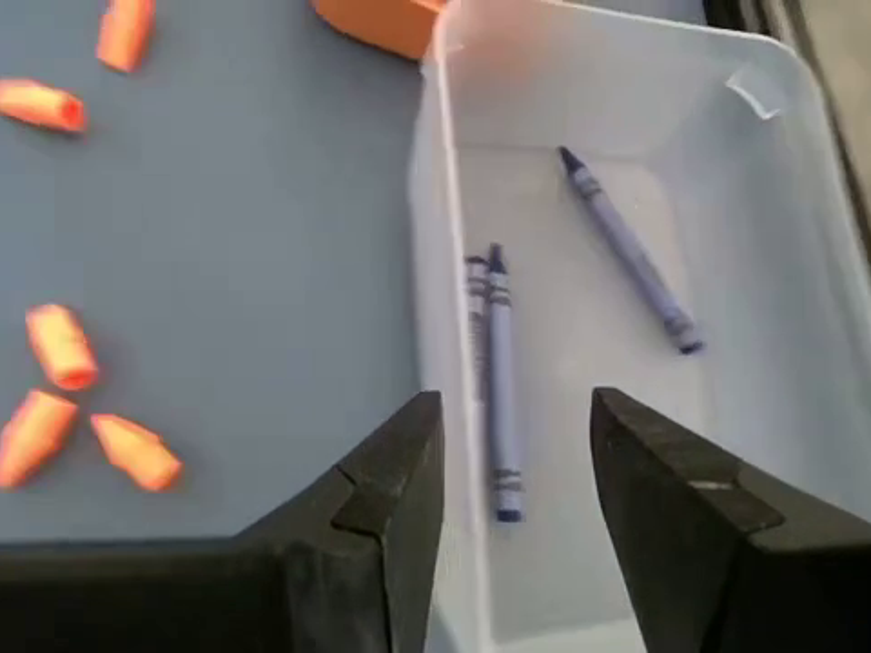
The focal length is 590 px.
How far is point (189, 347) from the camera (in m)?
0.176
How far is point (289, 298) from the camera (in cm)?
18.8
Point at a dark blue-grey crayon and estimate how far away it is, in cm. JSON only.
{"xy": [612, 225], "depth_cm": 22.0}
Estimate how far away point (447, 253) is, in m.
0.143
